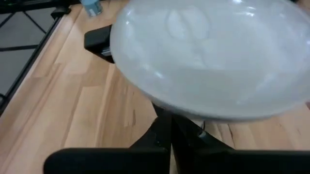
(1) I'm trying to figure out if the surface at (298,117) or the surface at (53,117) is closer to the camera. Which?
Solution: the surface at (298,117)
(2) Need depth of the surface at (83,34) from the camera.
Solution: around 38.8 centimeters
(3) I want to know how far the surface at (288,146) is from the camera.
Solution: around 19.1 centimeters
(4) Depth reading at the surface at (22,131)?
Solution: around 24.7 centimeters
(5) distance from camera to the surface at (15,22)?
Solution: around 211.3 centimeters
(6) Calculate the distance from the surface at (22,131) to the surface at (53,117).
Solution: around 4.7 centimeters
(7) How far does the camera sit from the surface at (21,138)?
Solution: around 23.9 centimeters
